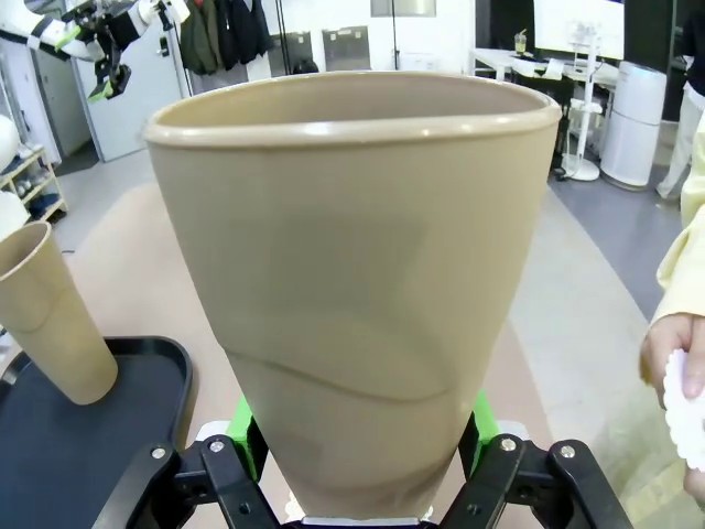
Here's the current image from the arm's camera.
What is the distance between the camera and the spot at pixel x=83, y=230? (in cm) Roughly is fine.
244cm
What is the distance between the camera and the spot at pixel x=194, y=60? (in cm) Roughly is fine.
305cm
What is the distance between the camera and the spot at pixel x=98, y=33? (in cm) Roughly is fine.
37cm
What is the distance between the camera and the spot at pixel x=382, y=440? (in cm) Roughly is fine.
9cm
What is the distance between the camera and the spot at pixel x=335, y=69? (in cm) Roughly is fine.
347cm
What is the distance between the camera and the spot at pixel x=386, y=327? (in cm) Roughly is fine.
7cm
